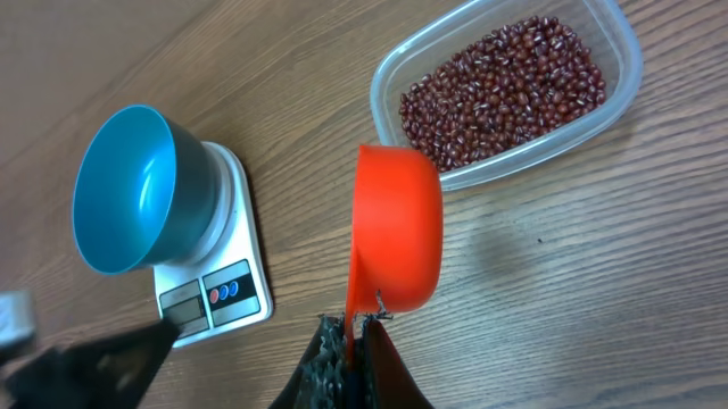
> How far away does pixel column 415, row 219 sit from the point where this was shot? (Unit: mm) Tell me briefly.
Somewhere near 91 mm.
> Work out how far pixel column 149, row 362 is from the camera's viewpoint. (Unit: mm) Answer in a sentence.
Pixel column 149, row 362 sits about 288 mm away.
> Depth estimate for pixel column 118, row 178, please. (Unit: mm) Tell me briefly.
Roughly 414 mm.
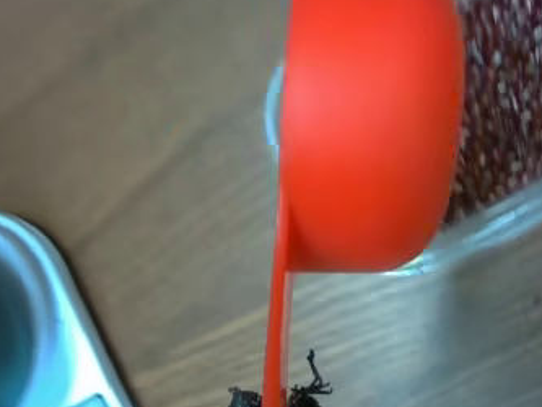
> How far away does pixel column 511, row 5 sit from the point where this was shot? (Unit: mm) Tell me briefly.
Somewhere near 247 mm.
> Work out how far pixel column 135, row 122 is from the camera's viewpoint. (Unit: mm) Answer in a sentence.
Pixel column 135, row 122 sits about 359 mm away.
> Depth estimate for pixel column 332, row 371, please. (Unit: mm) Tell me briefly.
Roughly 306 mm.
